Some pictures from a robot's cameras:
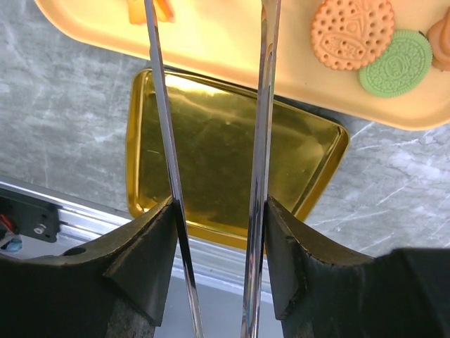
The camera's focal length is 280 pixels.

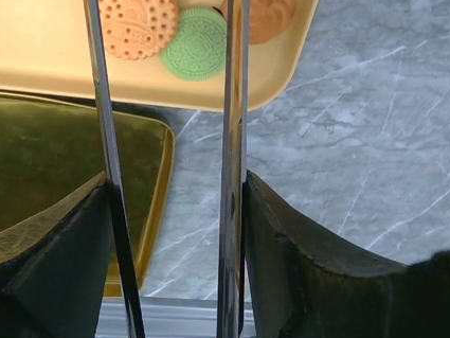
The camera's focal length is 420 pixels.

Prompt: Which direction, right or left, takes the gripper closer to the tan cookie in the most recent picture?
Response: left

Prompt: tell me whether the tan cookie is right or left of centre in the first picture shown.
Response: right

